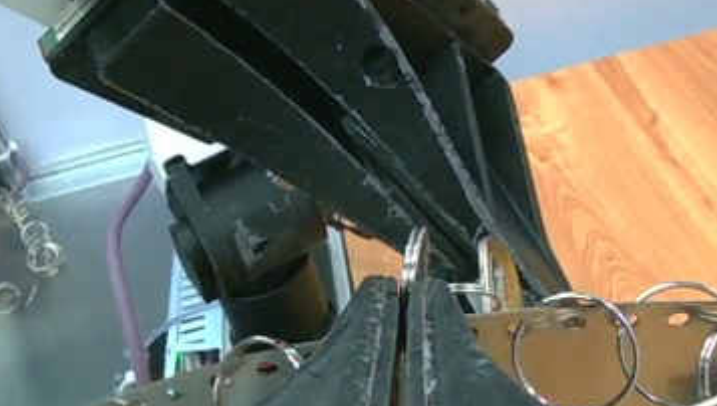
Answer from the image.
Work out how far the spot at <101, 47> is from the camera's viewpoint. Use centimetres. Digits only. 17
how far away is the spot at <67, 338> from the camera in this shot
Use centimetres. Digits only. 62
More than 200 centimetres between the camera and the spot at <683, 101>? no
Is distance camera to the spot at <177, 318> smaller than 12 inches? no
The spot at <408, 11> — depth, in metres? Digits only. 0.20
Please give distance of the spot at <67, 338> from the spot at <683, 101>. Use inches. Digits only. 20
